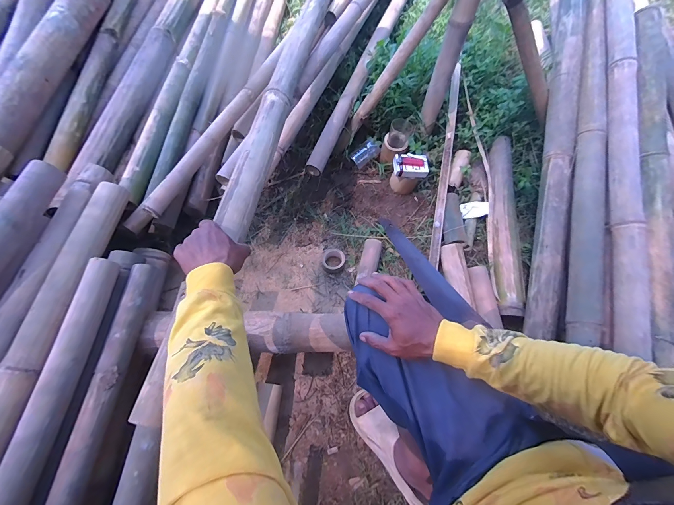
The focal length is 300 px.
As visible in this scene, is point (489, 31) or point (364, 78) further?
point (489, 31)

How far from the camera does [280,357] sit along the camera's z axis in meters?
0.74

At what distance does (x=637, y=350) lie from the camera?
580 millimetres

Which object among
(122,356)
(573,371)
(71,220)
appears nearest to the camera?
(573,371)

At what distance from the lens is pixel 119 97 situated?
2.672ft

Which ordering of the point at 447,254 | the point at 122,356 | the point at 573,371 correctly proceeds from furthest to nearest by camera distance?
the point at 447,254, the point at 122,356, the point at 573,371

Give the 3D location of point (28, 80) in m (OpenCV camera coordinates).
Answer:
(-0.728, -0.406, 0.700)

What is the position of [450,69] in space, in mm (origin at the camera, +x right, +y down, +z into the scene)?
(317, -509, 825)

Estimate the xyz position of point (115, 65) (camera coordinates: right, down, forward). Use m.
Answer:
(-0.655, -0.553, 0.876)

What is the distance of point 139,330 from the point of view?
1.988 ft

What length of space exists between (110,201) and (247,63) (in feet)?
2.33

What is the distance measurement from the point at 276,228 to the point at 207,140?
310mm

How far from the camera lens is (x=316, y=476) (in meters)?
0.65

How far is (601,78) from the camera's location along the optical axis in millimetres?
774

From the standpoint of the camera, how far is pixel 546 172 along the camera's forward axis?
2.602ft

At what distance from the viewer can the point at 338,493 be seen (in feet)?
2.11

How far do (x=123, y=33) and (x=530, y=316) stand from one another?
1410 mm

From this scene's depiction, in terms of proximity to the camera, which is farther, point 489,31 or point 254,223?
point 489,31

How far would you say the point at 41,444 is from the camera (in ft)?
1.57

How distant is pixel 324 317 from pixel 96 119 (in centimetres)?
82.2

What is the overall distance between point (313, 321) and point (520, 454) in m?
0.43

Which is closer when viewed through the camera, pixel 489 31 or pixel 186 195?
pixel 186 195

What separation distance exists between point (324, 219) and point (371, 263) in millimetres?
220
